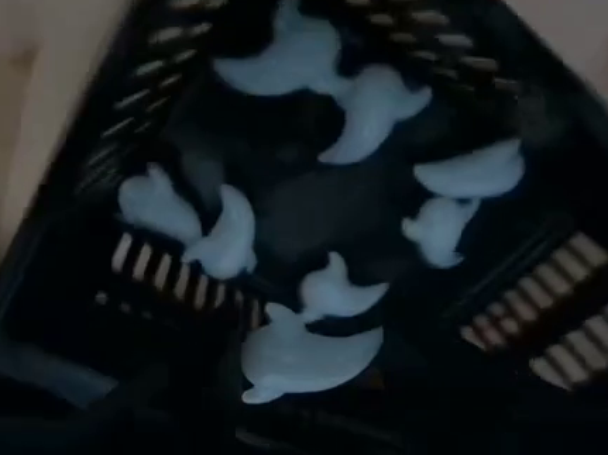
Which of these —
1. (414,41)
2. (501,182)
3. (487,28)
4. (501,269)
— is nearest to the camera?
(487,28)

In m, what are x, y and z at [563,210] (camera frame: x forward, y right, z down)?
(0.141, 0.077, -0.005)

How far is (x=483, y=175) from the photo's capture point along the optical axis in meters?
0.131

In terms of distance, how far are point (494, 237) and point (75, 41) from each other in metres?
0.133

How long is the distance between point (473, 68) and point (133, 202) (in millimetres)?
92

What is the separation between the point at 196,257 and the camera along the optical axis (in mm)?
137

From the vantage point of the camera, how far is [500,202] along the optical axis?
0.142m

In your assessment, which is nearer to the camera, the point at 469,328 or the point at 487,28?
the point at 487,28

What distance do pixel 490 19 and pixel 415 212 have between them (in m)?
0.069

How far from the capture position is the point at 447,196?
13.7 cm

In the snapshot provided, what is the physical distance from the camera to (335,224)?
142 millimetres

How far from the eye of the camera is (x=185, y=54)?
0.103 m

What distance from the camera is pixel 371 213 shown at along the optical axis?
141 mm

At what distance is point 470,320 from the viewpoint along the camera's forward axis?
6.31 inches

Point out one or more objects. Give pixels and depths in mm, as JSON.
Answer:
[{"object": "black slatted tray", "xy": [552, 333], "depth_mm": 143}]

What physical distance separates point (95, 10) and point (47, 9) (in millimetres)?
12

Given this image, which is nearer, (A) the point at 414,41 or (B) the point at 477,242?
(A) the point at 414,41

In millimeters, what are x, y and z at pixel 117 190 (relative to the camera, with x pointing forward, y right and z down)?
(124, -52, -10)
